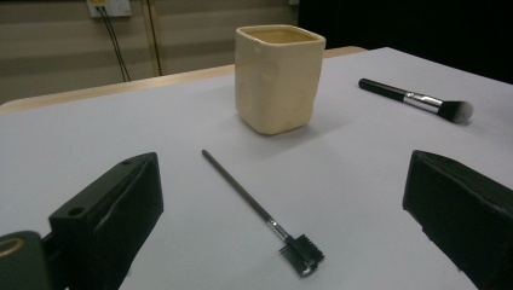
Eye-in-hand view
**Question:** Any idea how wide the cream square cup is (cm)? A rough figure will do.
**Answer:** Roughly 10cm

**Question:** For this photo, is the thin black brow comb or the cream square cup closer to the camera?
**Answer:** The thin black brow comb

**Question:** How far away does the black-handled powder brush sit from the point where this was shot (cm)? A rough figure will do.
**Answer:** Roughly 40cm

